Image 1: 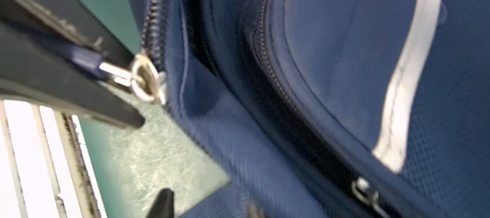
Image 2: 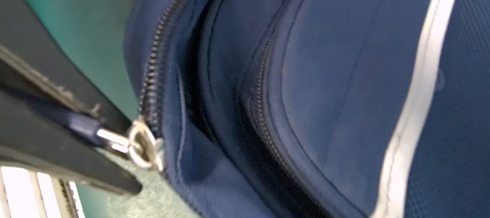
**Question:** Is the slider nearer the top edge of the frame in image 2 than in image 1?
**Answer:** no

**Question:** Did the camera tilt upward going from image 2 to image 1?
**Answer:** no

